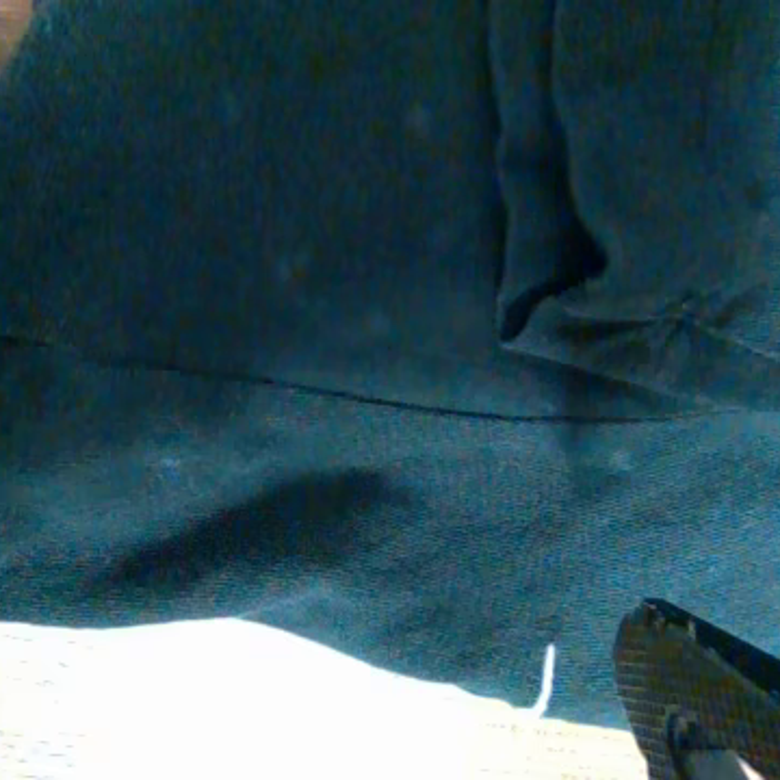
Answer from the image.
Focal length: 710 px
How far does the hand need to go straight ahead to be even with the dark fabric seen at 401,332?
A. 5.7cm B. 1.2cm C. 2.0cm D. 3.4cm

D. 3.4cm

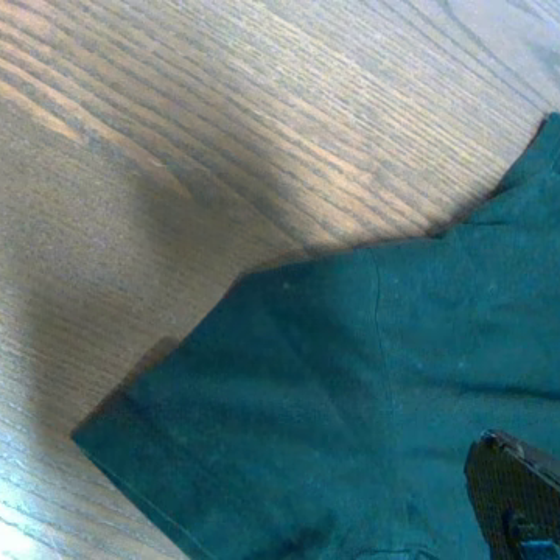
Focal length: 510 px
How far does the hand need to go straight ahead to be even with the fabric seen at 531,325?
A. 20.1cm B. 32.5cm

A. 20.1cm

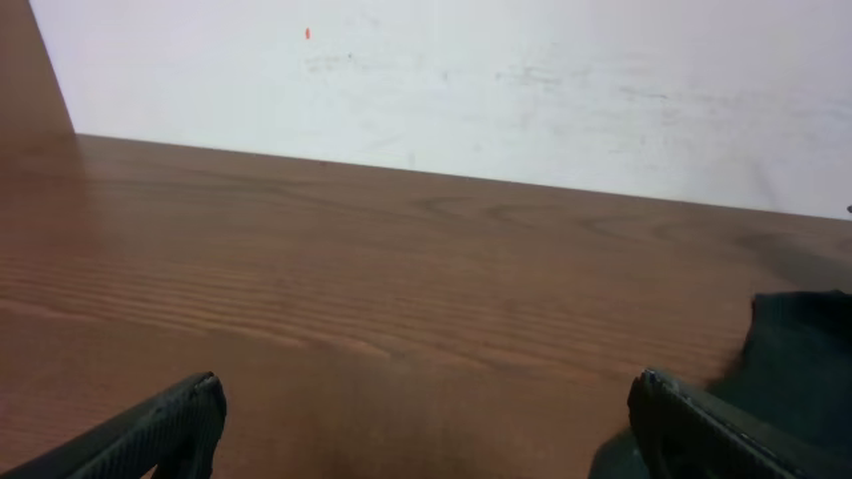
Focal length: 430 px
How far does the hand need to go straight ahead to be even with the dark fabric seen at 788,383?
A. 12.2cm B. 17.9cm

B. 17.9cm

